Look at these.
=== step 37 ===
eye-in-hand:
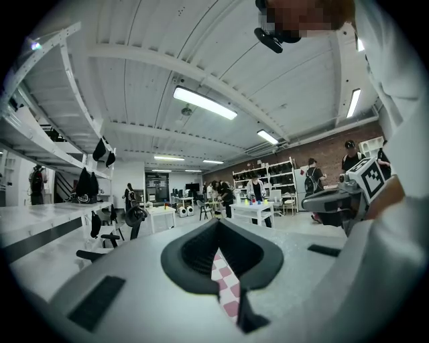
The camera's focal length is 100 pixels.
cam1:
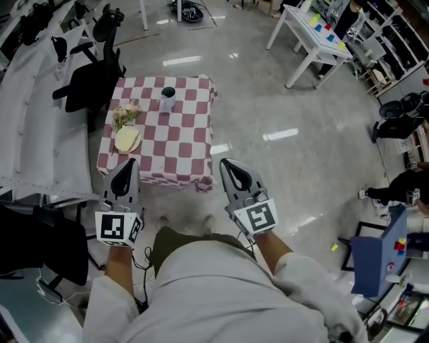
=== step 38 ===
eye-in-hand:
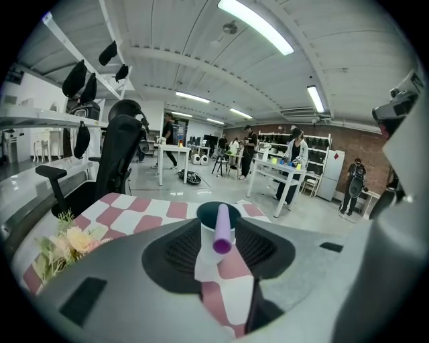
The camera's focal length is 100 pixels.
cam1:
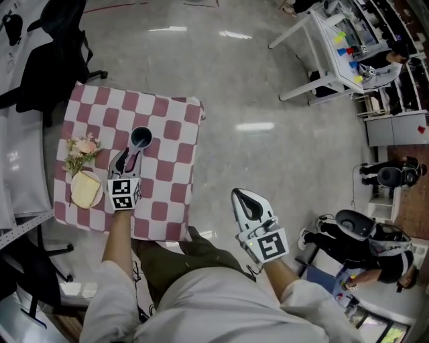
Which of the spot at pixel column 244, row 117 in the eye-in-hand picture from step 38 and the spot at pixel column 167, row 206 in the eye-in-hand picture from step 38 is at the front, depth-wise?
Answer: spot at pixel column 167, row 206 in the eye-in-hand picture from step 38
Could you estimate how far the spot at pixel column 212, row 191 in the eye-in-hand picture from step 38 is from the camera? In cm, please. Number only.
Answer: 194
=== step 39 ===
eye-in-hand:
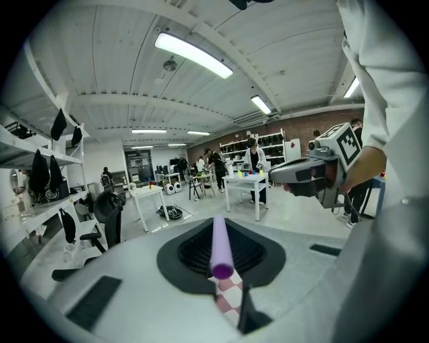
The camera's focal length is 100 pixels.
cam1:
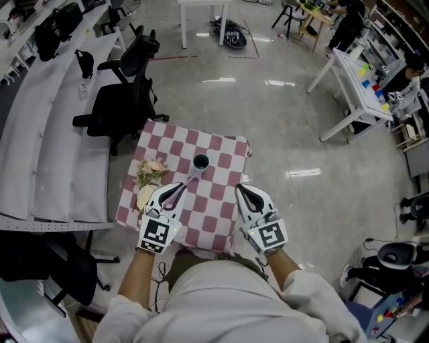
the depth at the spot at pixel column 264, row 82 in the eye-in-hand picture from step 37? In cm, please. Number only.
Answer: 134
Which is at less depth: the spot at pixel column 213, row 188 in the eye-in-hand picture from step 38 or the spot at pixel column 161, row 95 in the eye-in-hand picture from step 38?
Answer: spot at pixel column 213, row 188 in the eye-in-hand picture from step 38
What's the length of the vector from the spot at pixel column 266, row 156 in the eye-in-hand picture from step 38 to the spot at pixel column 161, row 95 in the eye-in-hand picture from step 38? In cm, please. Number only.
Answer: 461
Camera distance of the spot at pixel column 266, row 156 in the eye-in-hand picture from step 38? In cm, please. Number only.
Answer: 184
